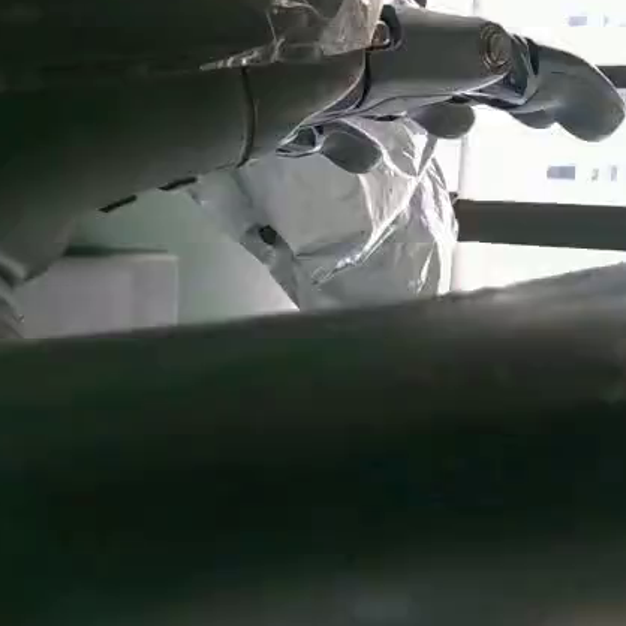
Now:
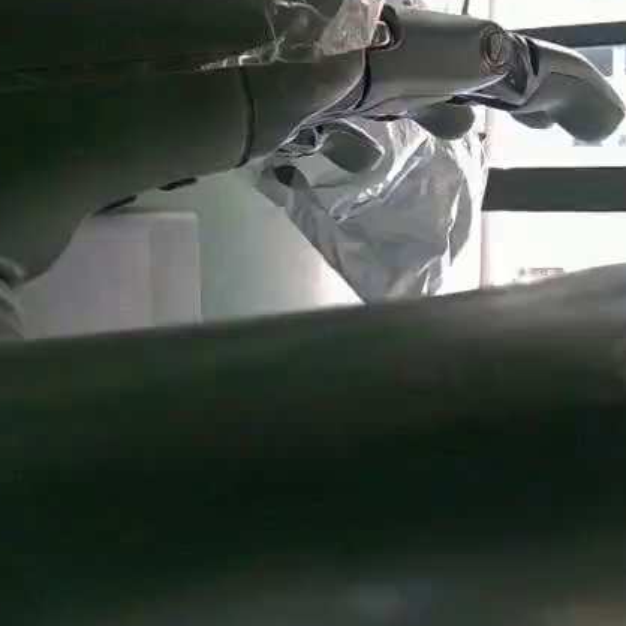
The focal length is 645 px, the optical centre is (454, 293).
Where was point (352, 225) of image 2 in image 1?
[332, 282]
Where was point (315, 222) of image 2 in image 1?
[297, 278]
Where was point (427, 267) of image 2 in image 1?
hidden
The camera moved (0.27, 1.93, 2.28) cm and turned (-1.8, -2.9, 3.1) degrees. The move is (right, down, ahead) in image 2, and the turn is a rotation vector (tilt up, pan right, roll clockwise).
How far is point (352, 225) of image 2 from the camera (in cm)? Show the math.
In image 1: (332, 282)
Lens distortion: small
Without the rotation = (332, 282) rotated by (1.8, 2.9, -3.1) degrees = (364, 268)
Shift in y = 268 - 225 = 43 px
Pixels from centre = 268 - 293 = -25 px
Depth = (focal length · move down - pixels from centre · move ahead) / shift = (645 · 1.93 - (-25) · 2.28) / 43 = (1244.85 - (-57)) / 43 = 1301.85 / 43 = 30.3 cm
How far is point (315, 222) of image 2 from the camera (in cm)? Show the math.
In image 1: (297, 278)
Lens distortion: small
Without the rotation = (297, 278) rotated by (1.8, 2.9, -3.1) degrees = (330, 266)
Shift in y = 266 - 222 = 44 px
Pixels from centre = 266 - 293 = -27 px
Depth = (focal length · move down - pixels from centre · move ahead) / shift = (645 · 1.93 - (-27) · 2.28) / 44 = (1244.85 - (-61.56)) / 44 = 1306.41 / 44 = 29.7 cm
